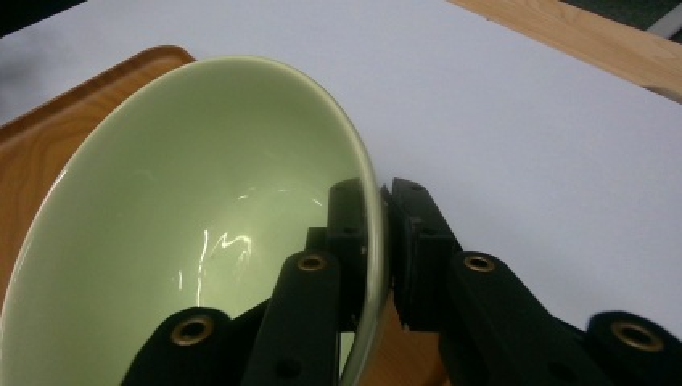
Seen from the camera, point (37, 275) lies at a depth of 4.8 inches.
The estimated depth of point (457, 177) from the camera is 9.3 inches.
Looking through the camera, point (640, 71) is about 11.4 inches away.
Along the optical axis, point (105, 219) is offset behind point (367, 205) by 2.6 inches.
Between point (555, 238) and point (386, 166), the nearer to the camera turns out to be point (555, 238).
The distance of point (37, 275) from point (105, 219) is about 1.3 inches.
